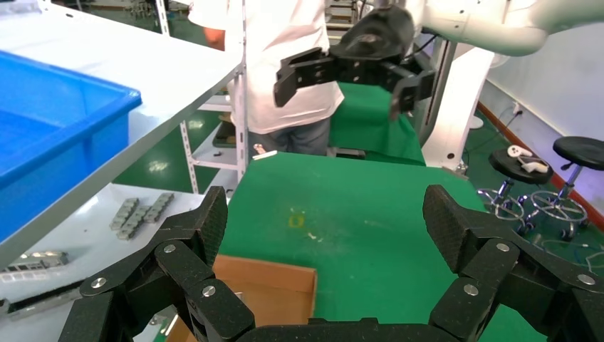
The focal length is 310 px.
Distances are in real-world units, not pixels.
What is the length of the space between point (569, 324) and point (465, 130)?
190.0cm

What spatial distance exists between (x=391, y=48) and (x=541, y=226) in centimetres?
211.2

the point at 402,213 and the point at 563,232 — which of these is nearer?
the point at 402,213

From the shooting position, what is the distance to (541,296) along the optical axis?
0.095m

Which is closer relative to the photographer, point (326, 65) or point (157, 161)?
point (326, 65)

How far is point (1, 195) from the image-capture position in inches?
8.96

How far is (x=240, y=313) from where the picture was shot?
78 mm

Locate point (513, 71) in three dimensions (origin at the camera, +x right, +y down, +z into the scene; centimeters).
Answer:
(195.2, -95.6, 284.0)

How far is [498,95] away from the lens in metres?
3.057

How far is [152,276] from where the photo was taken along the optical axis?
99 mm

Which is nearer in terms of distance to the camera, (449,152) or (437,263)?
(437,263)

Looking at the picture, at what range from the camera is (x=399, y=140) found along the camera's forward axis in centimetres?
137.6

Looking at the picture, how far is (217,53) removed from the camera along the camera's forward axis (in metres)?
0.612

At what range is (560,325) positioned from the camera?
90 millimetres

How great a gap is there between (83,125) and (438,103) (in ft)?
5.872

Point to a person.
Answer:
(266, 78)

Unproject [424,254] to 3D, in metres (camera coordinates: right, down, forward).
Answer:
(0.241, 0.158, 0.615)

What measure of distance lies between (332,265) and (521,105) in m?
2.914
